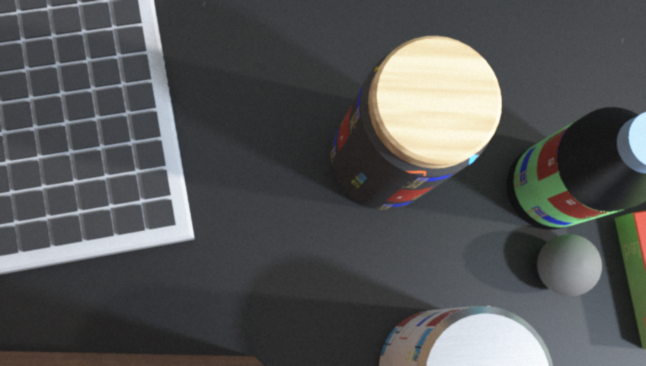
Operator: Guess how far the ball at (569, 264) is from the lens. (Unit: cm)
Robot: Somewhere near 51.2 cm.
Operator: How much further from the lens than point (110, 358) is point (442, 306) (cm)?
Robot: I'd say 11.1 cm.
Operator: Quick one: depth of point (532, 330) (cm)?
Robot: Approximately 43.0 cm.
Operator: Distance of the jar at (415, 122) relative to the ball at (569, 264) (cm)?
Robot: I'd say 17.3 cm.
